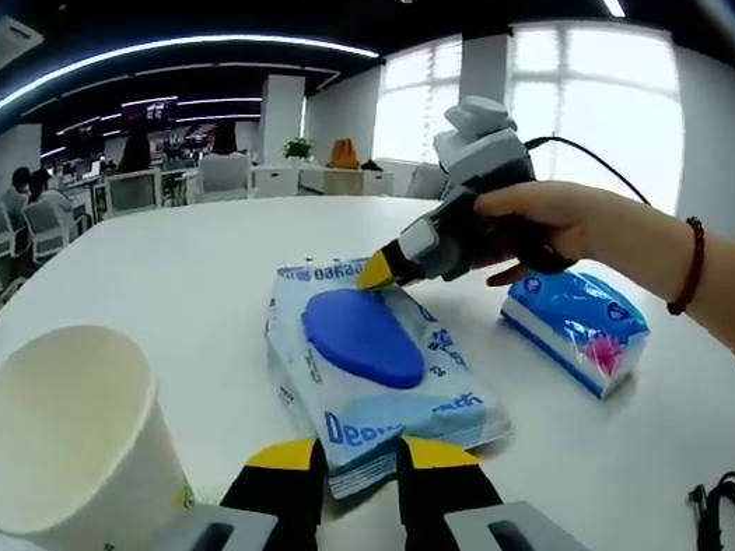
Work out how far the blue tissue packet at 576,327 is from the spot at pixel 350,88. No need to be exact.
586 cm.
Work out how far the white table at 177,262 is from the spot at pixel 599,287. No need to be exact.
48 cm.
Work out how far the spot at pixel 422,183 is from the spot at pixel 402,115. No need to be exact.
175 cm.
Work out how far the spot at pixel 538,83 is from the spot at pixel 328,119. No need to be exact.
434 cm.
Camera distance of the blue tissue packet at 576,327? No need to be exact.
20 cm.
